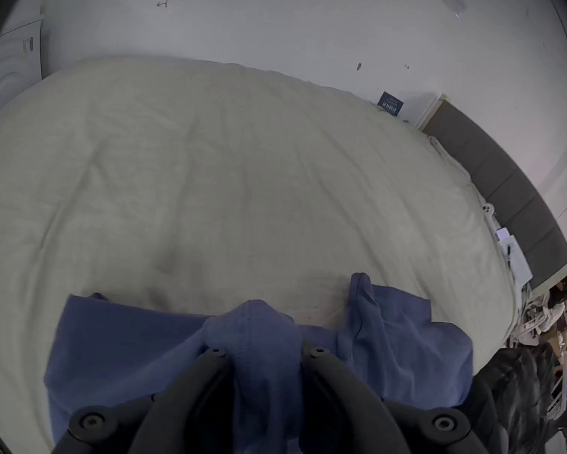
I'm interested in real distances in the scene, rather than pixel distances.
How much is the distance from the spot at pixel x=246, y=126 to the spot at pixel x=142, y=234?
About 10.2 in

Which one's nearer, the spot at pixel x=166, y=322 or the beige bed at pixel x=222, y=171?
The spot at pixel x=166, y=322

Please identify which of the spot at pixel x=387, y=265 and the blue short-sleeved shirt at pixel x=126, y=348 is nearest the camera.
The blue short-sleeved shirt at pixel x=126, y=348

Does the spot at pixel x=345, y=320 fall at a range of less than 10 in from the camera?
Yes

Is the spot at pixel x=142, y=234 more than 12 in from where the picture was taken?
No

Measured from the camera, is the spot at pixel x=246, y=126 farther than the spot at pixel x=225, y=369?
Yes

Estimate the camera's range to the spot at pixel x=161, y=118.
About 11.4 in

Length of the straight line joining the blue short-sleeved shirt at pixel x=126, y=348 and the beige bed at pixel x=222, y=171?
About 8.6 in

